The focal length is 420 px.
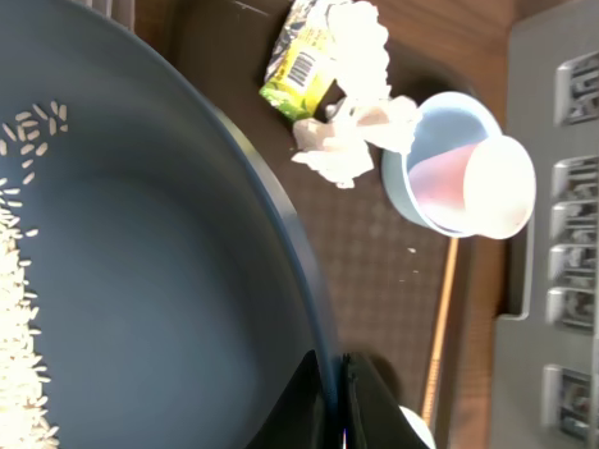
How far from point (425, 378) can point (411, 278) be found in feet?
0.309

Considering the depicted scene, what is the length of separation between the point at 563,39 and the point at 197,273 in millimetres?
424

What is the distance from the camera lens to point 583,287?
0.342 m

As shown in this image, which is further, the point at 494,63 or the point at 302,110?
the point at 494,63

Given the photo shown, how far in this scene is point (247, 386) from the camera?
120 millimetres

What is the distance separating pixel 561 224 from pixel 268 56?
297 millimetres

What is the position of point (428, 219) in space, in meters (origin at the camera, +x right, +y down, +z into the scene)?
(0.101, -0.004, 0.320)

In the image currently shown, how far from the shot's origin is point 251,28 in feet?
1.026

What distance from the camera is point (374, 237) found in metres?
0.354

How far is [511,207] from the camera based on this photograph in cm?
30.5

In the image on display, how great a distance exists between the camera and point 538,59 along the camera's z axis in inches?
15.70

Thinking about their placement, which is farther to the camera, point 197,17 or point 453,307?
point 453,307

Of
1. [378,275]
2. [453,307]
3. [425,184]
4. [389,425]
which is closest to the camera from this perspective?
[389,425]

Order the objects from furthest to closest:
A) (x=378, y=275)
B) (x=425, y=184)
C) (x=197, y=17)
(x=378, y=275) → (x=425, y=184) → (x=197, y=17)

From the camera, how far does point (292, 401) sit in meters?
0.068

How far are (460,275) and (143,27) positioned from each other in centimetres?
33.2

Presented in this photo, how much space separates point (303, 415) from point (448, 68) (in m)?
0.400

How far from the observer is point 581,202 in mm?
350

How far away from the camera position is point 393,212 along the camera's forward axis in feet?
1.188

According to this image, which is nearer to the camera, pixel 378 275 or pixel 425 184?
pixel 425 184

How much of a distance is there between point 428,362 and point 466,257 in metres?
0.107

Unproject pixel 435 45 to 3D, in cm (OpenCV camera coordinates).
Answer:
(13.1, -17.2, 38.8)

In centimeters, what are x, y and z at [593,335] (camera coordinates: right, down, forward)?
(24.6, 9.4, 32.9)
